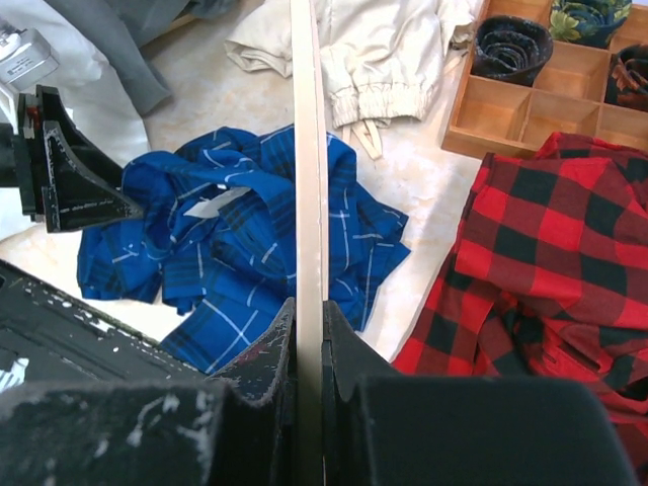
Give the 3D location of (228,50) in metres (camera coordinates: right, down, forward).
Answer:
(-0.145, -0.299, 0.599)

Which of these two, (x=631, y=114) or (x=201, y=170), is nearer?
(x=201, y=170)

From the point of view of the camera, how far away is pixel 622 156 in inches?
16.15

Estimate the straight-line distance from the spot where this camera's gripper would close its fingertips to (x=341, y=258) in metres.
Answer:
0.271

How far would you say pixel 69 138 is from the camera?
39.2 cm

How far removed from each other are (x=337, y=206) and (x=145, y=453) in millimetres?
400

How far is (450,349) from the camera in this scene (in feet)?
1.500

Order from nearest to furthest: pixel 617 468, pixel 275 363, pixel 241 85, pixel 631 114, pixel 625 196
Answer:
pixel 617 468 < pixel 275 363 < pixel 625 196 < pixel 631 114 < pixel 241 85

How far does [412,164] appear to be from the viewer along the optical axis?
1.758 ft

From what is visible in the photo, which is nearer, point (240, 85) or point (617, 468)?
point (617, 468)

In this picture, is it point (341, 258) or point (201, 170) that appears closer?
point (201, 170)

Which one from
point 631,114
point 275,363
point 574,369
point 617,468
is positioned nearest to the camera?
point 617,468

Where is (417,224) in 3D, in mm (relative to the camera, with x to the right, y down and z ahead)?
(120, -28, 510)

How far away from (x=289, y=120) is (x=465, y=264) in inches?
13.33

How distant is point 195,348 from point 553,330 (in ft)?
1.210

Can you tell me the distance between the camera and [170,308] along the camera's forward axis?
0.499 m

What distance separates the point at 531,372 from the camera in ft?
1.294

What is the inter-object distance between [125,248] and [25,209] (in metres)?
0.131

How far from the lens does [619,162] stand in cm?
40.9

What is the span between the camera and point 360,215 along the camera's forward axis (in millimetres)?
471

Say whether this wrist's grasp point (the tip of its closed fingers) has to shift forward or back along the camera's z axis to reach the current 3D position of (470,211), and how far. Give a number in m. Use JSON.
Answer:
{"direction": "forward", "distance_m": 0.240}

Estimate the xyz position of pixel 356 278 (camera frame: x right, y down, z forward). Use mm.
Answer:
(38, 38, 461)

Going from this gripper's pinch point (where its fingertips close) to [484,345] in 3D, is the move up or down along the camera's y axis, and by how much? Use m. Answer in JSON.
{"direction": "down", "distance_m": 0.086}

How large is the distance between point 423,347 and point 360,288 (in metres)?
0.097

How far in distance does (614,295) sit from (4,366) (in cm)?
67.6

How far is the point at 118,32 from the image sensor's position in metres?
0.431

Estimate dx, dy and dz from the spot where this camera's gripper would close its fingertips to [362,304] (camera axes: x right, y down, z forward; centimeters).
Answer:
(4.8, 4.6, 30.6)
